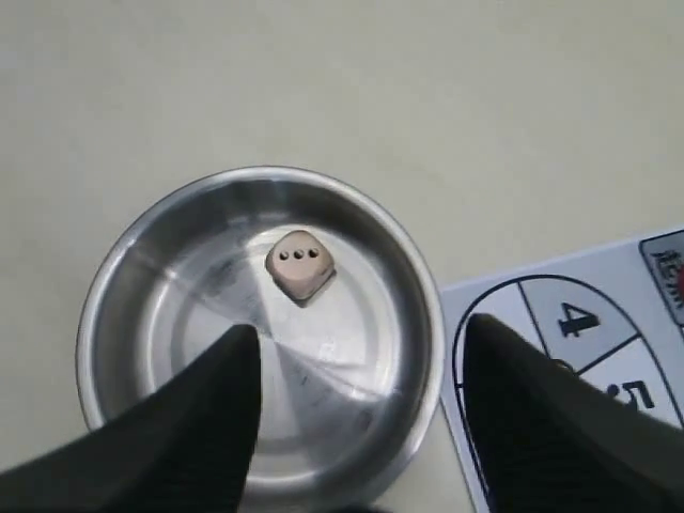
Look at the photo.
* **the die span across (millimetres):** 37
* **distance the board at column 599, row 321 to the die at column 298, row 264 (millimetres):** 175
* **the board distance from lens (millimetres):** 305
